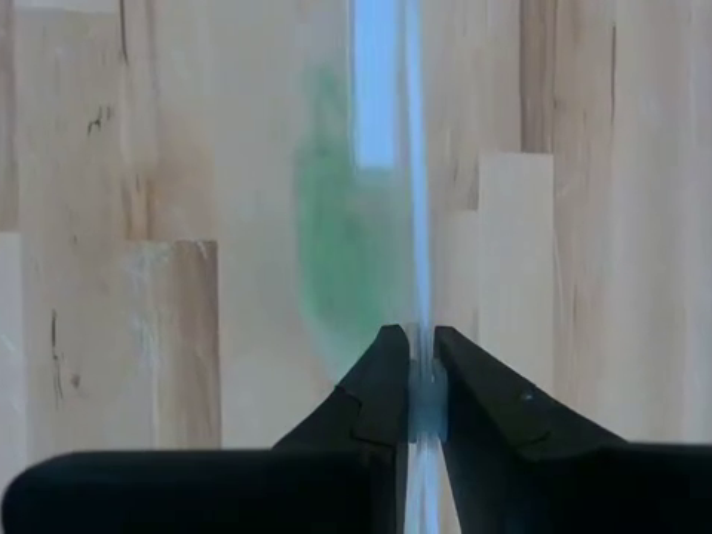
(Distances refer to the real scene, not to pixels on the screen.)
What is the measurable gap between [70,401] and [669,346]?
0.33 meters

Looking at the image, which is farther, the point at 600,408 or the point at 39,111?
the point at 600,408

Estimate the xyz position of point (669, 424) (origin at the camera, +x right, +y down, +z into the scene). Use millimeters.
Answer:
(189, 95, 279)

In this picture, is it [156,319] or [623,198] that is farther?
[623,198]

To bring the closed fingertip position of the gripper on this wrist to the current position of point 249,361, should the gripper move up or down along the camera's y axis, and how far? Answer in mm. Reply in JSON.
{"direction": "down", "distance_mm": 29}

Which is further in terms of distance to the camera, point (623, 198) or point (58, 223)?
point (623, 198)

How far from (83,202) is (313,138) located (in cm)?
11.4

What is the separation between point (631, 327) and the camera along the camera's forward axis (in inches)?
10.73

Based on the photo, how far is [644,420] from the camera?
0.907 feet

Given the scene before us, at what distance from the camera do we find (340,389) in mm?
74

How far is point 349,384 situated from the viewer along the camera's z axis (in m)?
0.08

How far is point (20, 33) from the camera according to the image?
22.6 cm

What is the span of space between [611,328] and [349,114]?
0.19m

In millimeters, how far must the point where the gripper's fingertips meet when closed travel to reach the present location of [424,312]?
151

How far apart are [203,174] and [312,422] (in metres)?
0.20

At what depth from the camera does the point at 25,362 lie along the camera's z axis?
0.23m

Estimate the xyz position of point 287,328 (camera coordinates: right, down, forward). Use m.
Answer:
(-0.035, 0.031, 0.248)

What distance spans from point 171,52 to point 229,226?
0.287ft

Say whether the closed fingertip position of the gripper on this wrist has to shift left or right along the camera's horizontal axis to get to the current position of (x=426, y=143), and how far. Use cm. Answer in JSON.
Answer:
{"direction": "right", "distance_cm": 2.2}

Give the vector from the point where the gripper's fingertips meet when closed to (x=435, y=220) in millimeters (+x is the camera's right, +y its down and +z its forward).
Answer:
(27, -43, 147)

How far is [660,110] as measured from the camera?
26.9cm

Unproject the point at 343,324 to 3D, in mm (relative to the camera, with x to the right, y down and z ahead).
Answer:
(-6, 30, 252)

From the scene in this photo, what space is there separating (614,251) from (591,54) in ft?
0.37

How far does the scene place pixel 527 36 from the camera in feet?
0.84

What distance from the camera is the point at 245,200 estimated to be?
24.2cm
